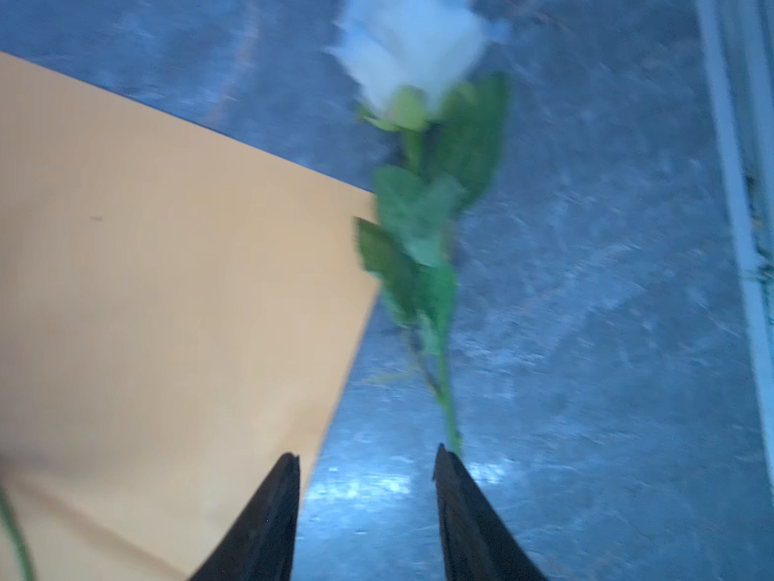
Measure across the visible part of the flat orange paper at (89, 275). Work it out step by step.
Physical size ≈ 29.6 cm
Endpoints: (8, 495), (151, 109)
Size in pixels = √((151 − 8)² + (495 − 109)²) = 412 px
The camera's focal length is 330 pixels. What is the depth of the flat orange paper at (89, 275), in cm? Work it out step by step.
Distance from the camera = focal length × physical size / size in pixels = 330 × 29.6 / 412 = 23.7 cm
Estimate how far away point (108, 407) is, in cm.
23.3
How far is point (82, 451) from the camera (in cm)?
24.0
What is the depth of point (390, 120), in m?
0.166
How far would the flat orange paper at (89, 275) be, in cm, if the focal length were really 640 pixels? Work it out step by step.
Distance from the camera = focal length × physical size / size in pixels = 640 × 29.6 / 412 = 46.0 cm
